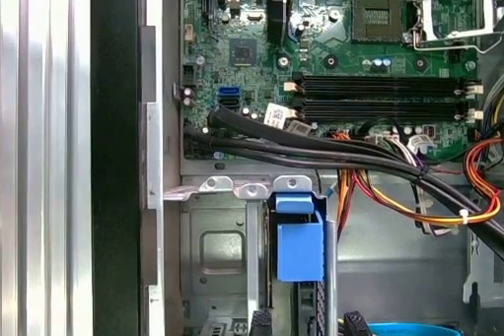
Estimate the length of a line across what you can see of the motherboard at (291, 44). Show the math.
Actual size ≈ 22.7 cm
Endpoints: (182, 44), (462, 44)
Size in the image = 462 - 182 = 280 px
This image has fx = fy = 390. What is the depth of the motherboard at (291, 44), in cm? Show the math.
Depth = focal length × actual size / size in the image = 390 × 22.7 / 280 = 31.6 cm
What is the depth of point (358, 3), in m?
0.318
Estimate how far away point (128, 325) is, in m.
0.155
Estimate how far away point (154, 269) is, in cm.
16.2
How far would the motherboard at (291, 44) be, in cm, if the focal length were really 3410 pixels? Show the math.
Depth = focal length × actual size / size in the image = 3410 × 22.7 / 280 = 276.5 cm
